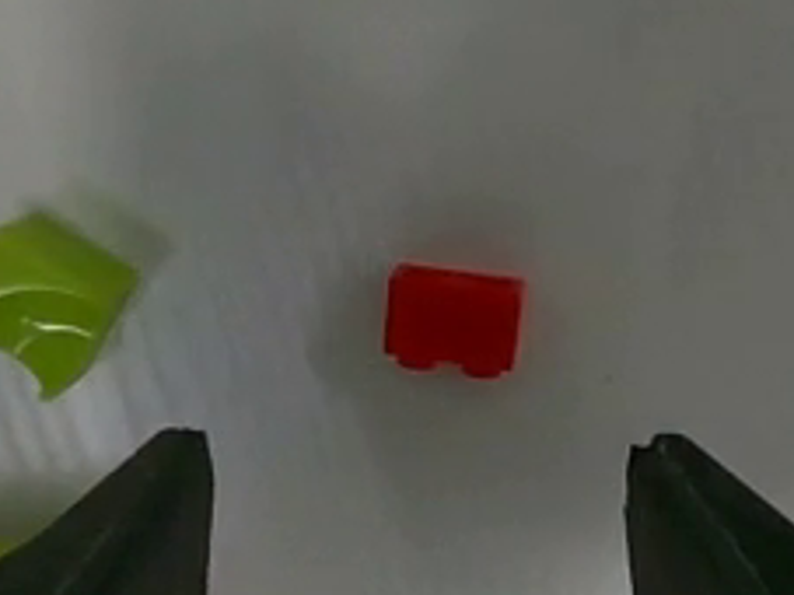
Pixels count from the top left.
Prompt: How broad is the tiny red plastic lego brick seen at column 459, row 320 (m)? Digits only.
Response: 0.011

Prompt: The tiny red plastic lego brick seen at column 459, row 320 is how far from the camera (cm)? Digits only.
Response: 16.5

